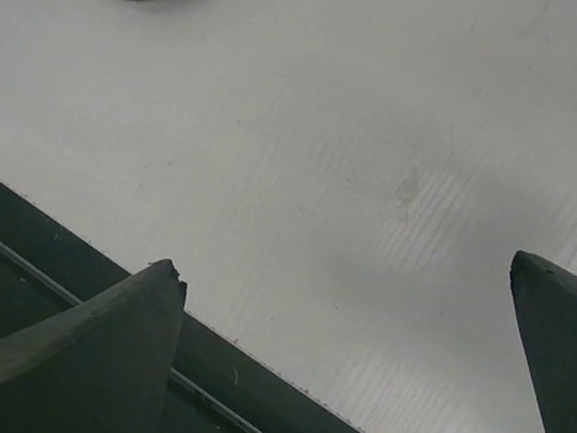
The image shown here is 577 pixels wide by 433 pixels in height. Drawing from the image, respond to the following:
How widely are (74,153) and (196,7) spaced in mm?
107

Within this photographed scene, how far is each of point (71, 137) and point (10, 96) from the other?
0.165ft

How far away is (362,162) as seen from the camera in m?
0.279

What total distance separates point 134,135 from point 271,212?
0.299ft

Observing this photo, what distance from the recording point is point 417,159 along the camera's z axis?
27.0 cm

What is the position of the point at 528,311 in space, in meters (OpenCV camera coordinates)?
(0.058, 0.023, 0.132)

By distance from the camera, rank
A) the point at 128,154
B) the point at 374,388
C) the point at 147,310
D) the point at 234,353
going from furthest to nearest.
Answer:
the point at 128,154, the point at 234,353, the point at 374,388, the point at 147,310

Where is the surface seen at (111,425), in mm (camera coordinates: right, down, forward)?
(-32, 38, 109)

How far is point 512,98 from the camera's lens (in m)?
0.256

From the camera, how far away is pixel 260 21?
0.984ft

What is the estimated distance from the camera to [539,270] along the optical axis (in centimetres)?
12.4

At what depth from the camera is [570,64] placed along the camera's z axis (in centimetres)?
24.8

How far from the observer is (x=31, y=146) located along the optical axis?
13.55 inches

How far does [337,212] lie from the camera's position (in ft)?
0.926

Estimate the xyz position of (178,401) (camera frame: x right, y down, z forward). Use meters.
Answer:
(-0.057, 0.096, 0.305)

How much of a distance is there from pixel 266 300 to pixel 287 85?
111 mm

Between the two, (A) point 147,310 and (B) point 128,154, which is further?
(B) point 128,154

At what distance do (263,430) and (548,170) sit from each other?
19.1cm

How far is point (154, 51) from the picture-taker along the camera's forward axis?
12.59 inches

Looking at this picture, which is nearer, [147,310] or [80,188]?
[147,310]

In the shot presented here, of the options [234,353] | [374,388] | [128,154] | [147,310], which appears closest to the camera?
[147,310]

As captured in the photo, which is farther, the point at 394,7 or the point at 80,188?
the point at 80,188

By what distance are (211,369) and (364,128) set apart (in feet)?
0.484
